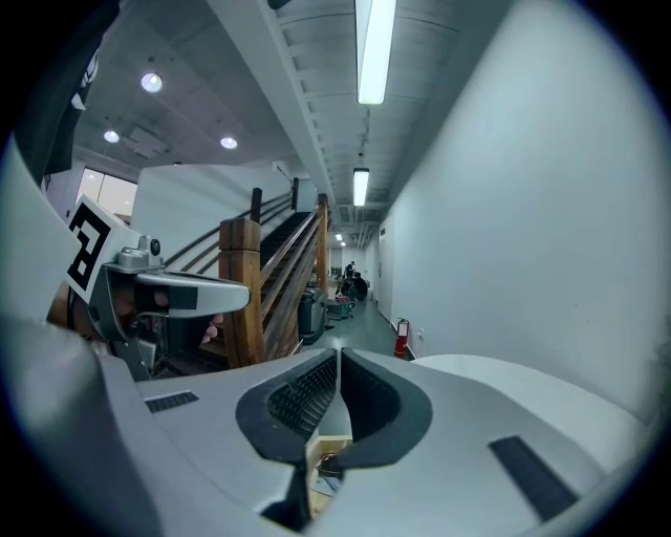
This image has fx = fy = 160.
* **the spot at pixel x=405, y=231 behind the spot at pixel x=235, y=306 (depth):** 1.98 meters
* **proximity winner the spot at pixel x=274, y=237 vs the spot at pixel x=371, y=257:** The spot at pixel x=274, y=237
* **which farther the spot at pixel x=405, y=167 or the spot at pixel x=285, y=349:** The spot at pixel x=405, y=167
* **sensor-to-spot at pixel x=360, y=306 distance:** 4.34 meters
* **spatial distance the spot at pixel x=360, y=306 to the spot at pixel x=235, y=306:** 4.35 meters
